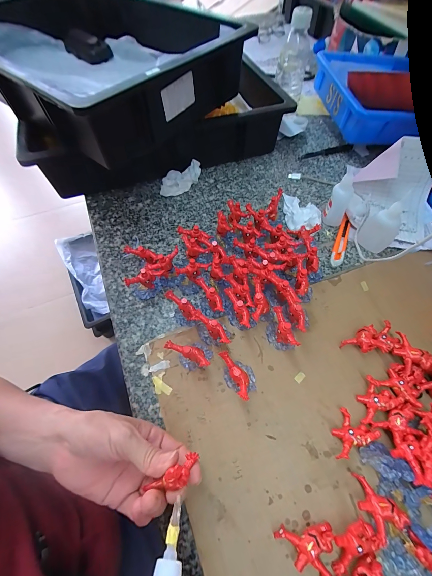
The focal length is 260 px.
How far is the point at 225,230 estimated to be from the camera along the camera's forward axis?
0.381 m

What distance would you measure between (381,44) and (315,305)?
0.629 m

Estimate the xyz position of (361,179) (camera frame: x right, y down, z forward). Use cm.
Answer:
(24.8, -18.5, 45.1)

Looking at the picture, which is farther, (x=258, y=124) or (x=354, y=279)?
(x=258, y=124)

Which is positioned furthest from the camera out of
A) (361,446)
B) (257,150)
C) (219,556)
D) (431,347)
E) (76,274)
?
(76,274)

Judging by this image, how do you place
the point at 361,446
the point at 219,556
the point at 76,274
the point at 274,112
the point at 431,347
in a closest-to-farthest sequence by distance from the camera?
the point at 219,556 → the point at 361,446 → the point at 431,347 → the point at 274,112 → the point at 76,274

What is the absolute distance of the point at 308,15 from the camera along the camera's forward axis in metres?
0.448

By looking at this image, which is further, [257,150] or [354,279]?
[257,150]

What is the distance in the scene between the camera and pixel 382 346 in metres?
0.305

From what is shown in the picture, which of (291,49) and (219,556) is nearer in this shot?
(219,556)

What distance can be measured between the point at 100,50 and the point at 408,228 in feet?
2.109

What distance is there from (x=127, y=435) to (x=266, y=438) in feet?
0.461

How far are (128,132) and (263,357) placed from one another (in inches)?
12.75

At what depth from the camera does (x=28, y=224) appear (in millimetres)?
1445

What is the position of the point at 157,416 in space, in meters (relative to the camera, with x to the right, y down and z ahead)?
(-0.064, 0.141, 0.289)

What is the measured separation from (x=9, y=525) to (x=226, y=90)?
22.70 inches

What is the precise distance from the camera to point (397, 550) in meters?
0.223

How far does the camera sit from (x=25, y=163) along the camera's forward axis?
37.8cm

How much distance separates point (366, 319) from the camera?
1.123ft

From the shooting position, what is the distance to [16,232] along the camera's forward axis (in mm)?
1457

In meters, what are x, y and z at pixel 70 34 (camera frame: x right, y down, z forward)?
(-0.286, -0.501, 0.520)

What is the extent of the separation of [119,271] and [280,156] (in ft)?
1.274

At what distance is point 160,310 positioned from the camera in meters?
0.356
